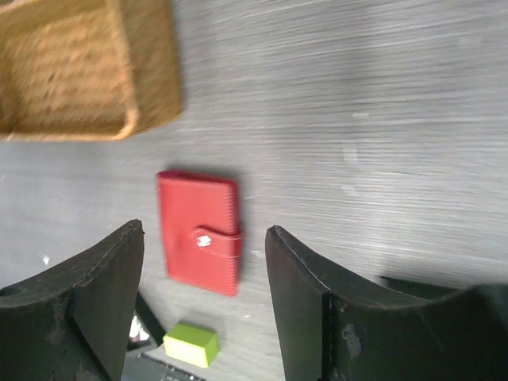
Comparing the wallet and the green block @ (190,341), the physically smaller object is the green block.
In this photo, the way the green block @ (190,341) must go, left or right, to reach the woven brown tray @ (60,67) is left.
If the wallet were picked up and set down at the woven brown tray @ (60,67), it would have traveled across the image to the left.
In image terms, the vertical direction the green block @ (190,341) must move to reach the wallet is up.
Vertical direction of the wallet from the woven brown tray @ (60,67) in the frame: down
